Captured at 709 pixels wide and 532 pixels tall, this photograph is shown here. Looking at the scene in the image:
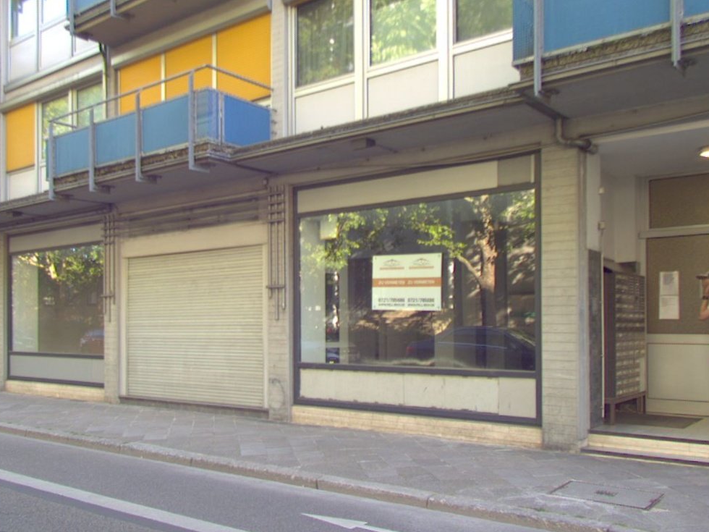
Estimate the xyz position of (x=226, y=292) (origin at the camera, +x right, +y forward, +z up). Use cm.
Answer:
(-201, 1119, -39)

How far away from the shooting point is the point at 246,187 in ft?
35.8

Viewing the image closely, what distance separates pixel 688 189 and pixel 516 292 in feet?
24.5

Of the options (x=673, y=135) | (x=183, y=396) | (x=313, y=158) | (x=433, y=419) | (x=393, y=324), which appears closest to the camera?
(x=673, y=135)

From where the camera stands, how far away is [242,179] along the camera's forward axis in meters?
10.9

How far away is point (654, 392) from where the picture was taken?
10.0 meters

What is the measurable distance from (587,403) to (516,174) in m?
2.63

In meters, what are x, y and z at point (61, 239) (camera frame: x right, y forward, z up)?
(-5.84, 13.80, 0.53)

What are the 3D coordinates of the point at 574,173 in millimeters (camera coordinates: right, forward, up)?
(2327, 8262, 956)

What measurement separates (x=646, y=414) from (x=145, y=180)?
735 cm

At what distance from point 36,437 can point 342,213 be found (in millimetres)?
5408

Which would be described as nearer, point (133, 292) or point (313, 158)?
point (313, 158)

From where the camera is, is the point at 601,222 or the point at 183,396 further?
the point at 183,396

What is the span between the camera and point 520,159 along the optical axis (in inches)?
343

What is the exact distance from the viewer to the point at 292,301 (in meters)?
10.4

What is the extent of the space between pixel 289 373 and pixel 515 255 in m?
8.28

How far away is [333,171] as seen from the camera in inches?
394

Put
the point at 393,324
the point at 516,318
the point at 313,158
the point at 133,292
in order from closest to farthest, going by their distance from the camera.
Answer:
the point at 313,158, the point at 133,292, the point at 516,318, the point at 393,324

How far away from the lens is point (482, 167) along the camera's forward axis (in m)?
8.97

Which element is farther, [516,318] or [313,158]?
[516,318]

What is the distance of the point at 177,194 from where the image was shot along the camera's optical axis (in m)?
11.8

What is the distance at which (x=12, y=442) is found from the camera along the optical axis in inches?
376

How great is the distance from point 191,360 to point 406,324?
32.9ft
